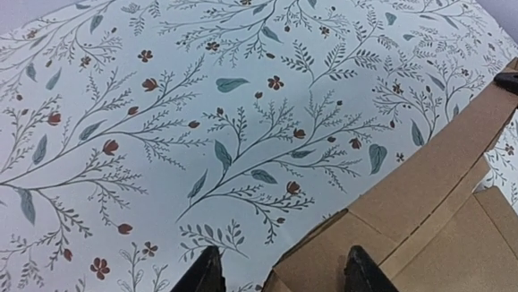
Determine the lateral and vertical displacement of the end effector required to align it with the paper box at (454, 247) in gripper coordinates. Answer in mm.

163 millimeters right, 139 millimeters down.

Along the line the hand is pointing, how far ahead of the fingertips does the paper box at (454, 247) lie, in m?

0.100 meters.

